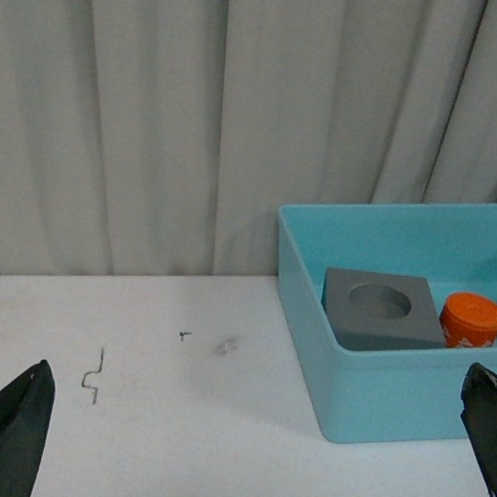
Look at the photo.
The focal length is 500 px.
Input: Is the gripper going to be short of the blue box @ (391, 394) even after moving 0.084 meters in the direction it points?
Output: yes
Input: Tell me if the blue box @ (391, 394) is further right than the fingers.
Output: yes
